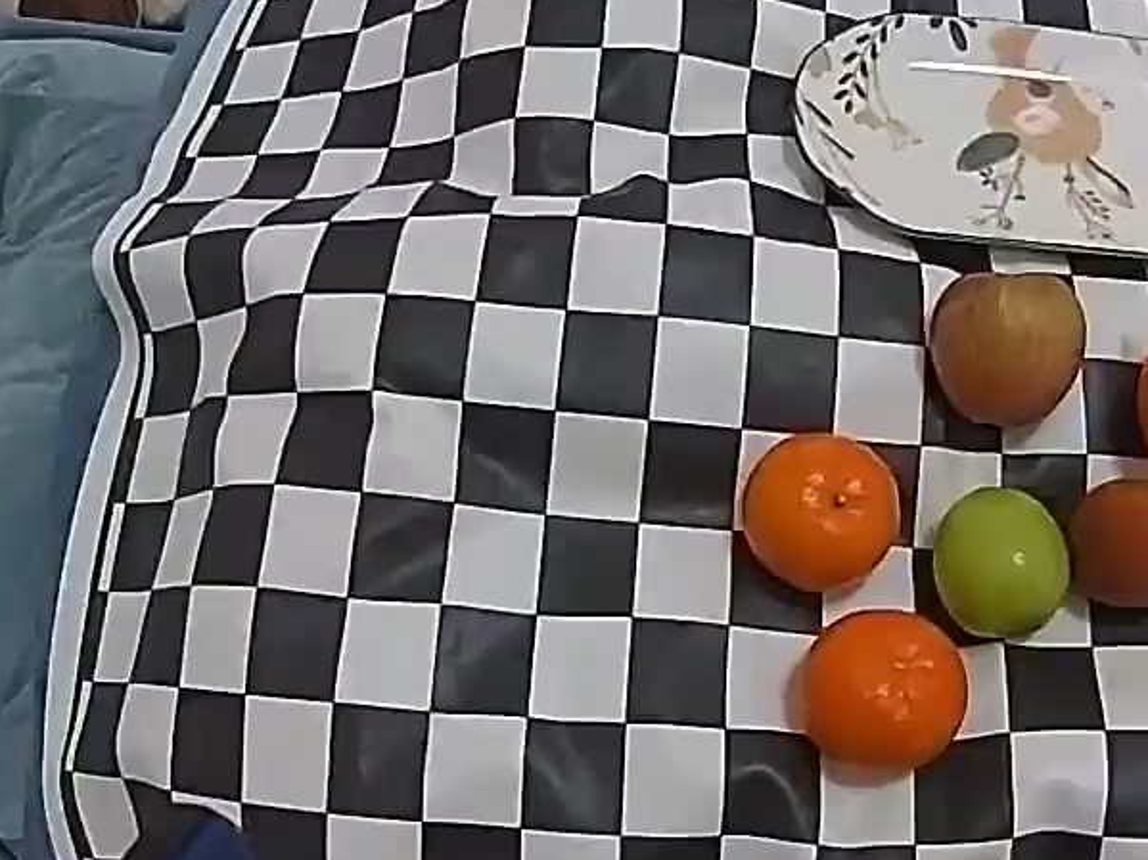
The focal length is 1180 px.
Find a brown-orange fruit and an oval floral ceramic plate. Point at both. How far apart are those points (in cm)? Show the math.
Brown-orange fruit: at (1010, 338), depth ≈ 46.2 cm
Oval floral ceramic plate: at (968, 131), depth ≈ 58.0 cm
Offset across the image ≈ 12.3 cm
Depth offset = 58.0 - 46.2 = 11.8 cm
Straight-line distance = sqrt(offset across the image^2 + depth offset^2) = sqrt(12.3^2 + 11.8^2) = 17.0 cm
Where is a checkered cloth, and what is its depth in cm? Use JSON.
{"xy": [480, 269], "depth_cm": 49.1}
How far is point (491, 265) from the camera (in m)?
0.491
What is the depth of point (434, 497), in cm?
47.3
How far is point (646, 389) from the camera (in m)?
0.489
